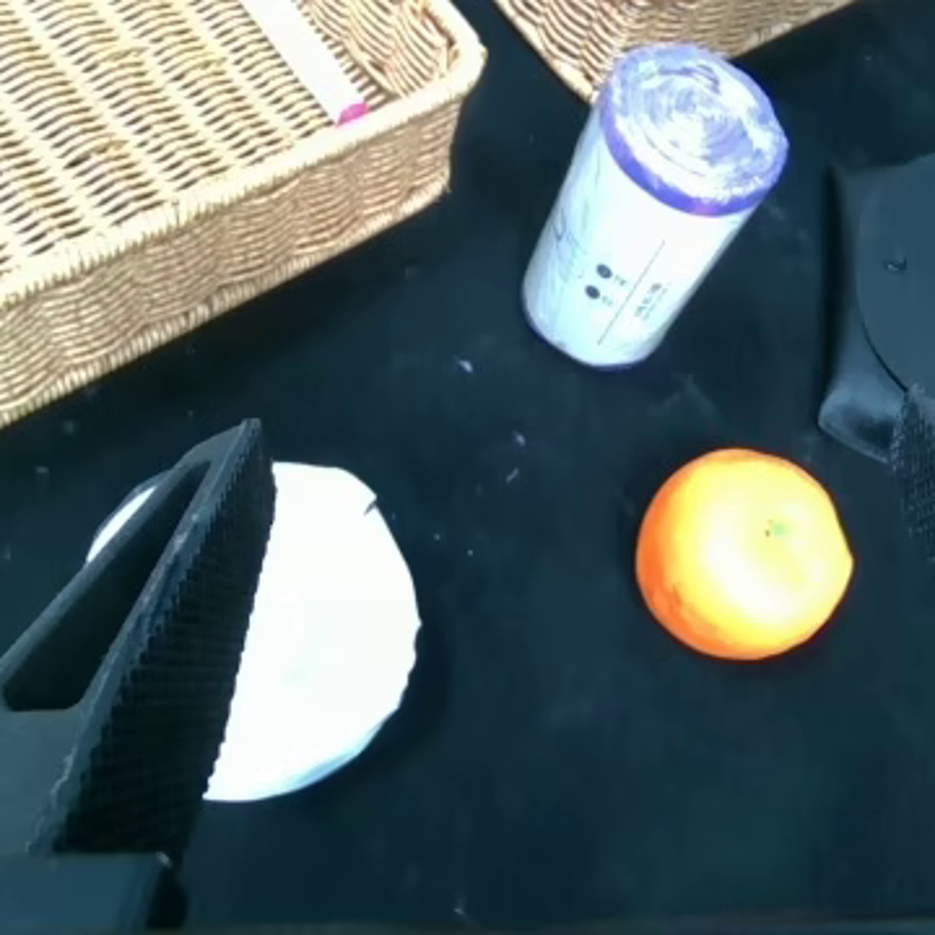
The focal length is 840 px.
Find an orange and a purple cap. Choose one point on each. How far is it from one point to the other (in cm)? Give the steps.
Orange: pixel (746, 557), depth ≈ 28.1 cm
Purple cap: pixel (694, 133), depth ≈ 26.1 cm
Offset in the image plane ≈ 13.6 cm
Depth offset = 28.1 − 26.1 = 2.0 cm
Distance = √(offset in the image plane² + depth offset²) = √(13.6² + 2.0²) = 13.7 cm
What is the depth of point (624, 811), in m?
0.283
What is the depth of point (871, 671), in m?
0.327
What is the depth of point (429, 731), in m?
0.279
